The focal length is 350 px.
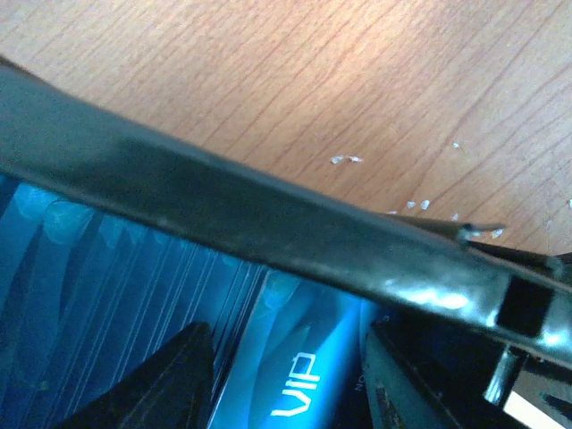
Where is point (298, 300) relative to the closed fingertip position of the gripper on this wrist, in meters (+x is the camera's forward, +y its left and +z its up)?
(0.009, -0.003, 0.009)

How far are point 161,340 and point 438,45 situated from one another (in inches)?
5.18

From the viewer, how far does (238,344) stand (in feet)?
0.337

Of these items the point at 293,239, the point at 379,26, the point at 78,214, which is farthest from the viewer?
the point at 379,26

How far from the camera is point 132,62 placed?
0.106 metres

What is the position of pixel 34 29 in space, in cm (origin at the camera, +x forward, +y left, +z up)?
(10.1, 7.2, 5.4)

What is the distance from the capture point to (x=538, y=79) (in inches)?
5.01

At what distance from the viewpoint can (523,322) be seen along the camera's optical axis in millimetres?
42

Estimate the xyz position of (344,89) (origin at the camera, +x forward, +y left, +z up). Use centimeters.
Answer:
(11.6, -2.0, 4.2)

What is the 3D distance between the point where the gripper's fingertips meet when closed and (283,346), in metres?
0.010

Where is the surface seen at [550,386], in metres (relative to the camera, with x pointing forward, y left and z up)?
(0.093, -0.072, -0.046)

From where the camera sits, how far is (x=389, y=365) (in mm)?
81

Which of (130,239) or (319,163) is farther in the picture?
(319,163)

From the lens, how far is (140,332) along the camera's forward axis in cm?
9.8

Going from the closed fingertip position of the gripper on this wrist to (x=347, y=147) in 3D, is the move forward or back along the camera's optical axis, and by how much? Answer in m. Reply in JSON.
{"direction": "forward", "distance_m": 0.023}

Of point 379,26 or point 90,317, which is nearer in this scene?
point 90,317

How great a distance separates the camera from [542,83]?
128 mm

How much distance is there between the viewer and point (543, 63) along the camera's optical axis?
127 millimetres

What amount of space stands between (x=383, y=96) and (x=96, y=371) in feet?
0.401

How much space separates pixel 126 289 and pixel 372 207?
0.082 meters

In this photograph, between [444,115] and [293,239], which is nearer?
[293,239]

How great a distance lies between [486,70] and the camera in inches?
4.87

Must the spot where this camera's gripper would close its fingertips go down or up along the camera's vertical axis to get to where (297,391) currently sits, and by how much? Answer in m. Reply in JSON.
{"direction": "down", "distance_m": 0.018}

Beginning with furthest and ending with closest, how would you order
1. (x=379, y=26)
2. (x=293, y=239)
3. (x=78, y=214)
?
(x=379, y=26) > (x=78, y=214) > (x=293, y=239)

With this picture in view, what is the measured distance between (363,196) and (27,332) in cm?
10.6

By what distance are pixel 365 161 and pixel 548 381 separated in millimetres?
81
